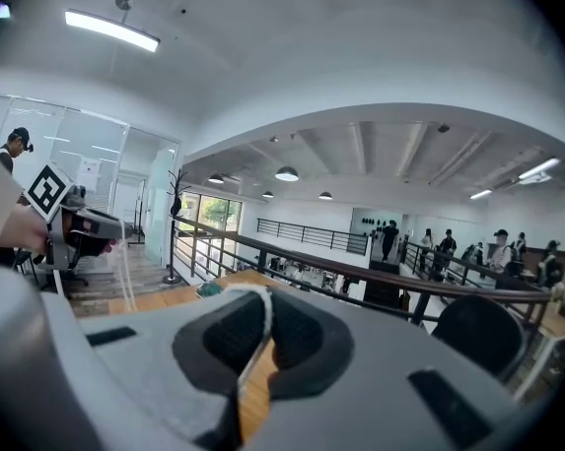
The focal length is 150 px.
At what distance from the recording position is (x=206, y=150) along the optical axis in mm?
1935

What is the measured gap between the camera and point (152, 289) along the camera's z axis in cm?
158.1

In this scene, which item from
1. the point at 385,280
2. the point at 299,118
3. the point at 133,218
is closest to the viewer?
the point at 385,280

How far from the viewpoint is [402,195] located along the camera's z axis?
5026 mm

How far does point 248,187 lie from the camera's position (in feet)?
18.778

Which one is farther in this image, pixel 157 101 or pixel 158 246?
pixel 158 246

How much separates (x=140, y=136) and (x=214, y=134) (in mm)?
1280

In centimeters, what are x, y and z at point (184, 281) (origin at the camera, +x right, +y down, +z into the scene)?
(-150.3, 89.7, 198.2)

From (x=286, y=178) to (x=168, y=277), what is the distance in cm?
297.9

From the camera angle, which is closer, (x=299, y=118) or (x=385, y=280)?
(x=385, y=280)

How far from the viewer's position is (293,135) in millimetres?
3114

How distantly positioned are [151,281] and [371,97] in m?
3.341

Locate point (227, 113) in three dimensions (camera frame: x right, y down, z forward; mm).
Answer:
(-742, -1546, 1646)

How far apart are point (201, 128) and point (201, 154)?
482 millimetres

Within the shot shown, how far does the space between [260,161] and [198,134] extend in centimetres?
367.0

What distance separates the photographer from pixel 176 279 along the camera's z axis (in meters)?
1.989

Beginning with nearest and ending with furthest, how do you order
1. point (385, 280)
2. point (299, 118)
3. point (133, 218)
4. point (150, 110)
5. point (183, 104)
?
point (385, 280) → point (299, 118) → point (150, 110) → point (183, 104) → point (133, 218)

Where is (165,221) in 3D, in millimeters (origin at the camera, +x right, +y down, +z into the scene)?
(-2029, -52, 2139)

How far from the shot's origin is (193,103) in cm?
198.2

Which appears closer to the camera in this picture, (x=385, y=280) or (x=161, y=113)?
(x=385, y=280)

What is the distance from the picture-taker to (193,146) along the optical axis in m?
2.109

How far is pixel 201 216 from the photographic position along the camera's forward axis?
20.414 ft

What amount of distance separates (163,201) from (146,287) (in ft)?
4.798
